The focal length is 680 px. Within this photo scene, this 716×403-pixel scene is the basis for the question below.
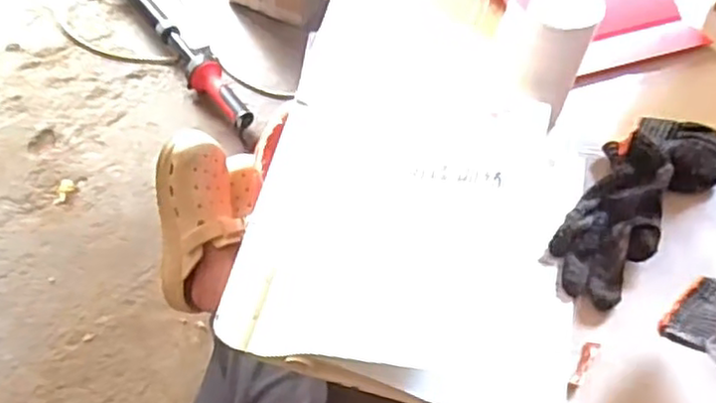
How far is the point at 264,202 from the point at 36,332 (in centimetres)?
59.0

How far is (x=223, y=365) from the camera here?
2.665 ft

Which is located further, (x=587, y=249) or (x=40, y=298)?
(x=40, y=298)

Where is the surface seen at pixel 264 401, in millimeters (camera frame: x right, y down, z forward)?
(-101, 215, 714)

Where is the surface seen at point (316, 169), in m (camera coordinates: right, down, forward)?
(-0.042, -0.029, 0.662)

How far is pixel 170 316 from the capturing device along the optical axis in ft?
3.387

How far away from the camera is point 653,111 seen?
2.430ft

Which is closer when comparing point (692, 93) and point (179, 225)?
point (692, 93)

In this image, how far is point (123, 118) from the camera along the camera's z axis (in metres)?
1.243

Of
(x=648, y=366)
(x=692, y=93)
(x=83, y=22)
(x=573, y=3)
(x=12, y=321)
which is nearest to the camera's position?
(x=648, y=366)

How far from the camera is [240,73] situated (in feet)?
4.289

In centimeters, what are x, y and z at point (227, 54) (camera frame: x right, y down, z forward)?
(-25.1, -27.8, 132.2)

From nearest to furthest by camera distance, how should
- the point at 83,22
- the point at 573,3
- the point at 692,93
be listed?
1. the point at 573,3
2. the point at 692,93
3. the point at 83,22

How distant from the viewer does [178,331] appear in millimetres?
1019

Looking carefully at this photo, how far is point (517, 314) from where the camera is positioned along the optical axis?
23.54 inches

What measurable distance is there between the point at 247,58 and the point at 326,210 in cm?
77.8

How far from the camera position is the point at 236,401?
738mm

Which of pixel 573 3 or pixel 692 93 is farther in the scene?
pixel 692 93

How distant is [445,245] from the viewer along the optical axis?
0.633 meters

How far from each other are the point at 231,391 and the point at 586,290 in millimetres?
409

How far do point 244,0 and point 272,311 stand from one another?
3.159ft

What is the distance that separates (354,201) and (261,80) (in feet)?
2.408

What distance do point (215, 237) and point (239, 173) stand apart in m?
0.124
